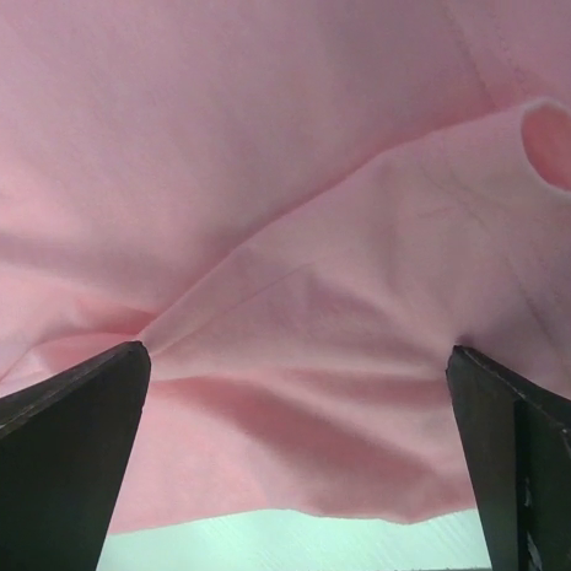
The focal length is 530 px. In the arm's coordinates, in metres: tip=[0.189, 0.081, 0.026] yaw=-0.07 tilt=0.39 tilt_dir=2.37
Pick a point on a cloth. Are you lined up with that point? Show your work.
Cloth: at (296, 184)
Where the gripper would land: (310, 332)
Gap right in the image ≈ -0.007 m
Gap up in the image ≈ 0.042 m
Image right, in the arm's axes = (cos(yaw), sin(yaw)) = (cos(-0.07), sin(-0.07)) = (0.998, -0.070)
Image up, in the arm's axes = (-sin(yaw), cos(yaw)) = (0.070, 0.998)
Move = gap right · image right + gap up · image up = -0.007 · (0.998, -0.070) + 0.042 · (0.070, 0.998) = (-0.004, 0.042) m
New position = tip + move = (0.189, 0.081) + (-0.004, 0.042) = (0.185, 0.123) m
Distance to move = √((-0.004)² + 0.042²) = 0.042 m
Lined up (within 0.02 m)? 0.042 ≥ 0.02, so no
